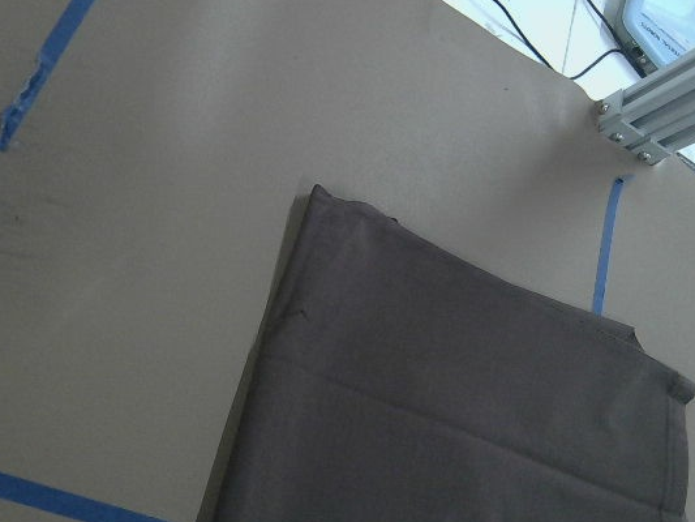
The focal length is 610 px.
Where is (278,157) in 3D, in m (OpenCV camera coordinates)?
(-0.042, -0.063, 0.372)

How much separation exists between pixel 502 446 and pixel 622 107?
0.29 metres

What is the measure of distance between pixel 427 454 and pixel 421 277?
4.34 inches

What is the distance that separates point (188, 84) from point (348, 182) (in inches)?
4.44

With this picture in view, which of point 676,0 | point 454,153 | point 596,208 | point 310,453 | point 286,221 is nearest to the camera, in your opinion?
point 310,453

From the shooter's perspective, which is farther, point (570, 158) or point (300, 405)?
point (570, 158)

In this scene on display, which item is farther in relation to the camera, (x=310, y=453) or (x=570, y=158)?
(x=570, y=158)

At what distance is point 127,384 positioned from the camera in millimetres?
301

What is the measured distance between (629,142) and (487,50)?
14.3 centimetres

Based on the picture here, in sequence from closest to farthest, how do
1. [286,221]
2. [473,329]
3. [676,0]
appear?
[286,221] → [473,329] → [676,0]

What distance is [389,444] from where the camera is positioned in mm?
354

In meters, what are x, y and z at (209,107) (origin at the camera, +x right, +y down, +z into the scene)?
(-0.082, -0.090, 0.360)

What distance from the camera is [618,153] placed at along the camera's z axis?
1.682ft

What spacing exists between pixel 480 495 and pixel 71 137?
12.35 inches

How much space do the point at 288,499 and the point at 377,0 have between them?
33.9cm

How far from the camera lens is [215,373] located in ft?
1.06

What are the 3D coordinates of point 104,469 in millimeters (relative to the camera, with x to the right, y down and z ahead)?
(-116, 99, 287)

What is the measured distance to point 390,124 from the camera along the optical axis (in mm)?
416

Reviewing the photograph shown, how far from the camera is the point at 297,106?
38.7 centimetres

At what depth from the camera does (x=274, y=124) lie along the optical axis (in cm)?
37.6

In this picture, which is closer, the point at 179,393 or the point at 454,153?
the point at 179,393

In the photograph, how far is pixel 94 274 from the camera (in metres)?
0.31

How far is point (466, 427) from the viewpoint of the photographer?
38.0 cm
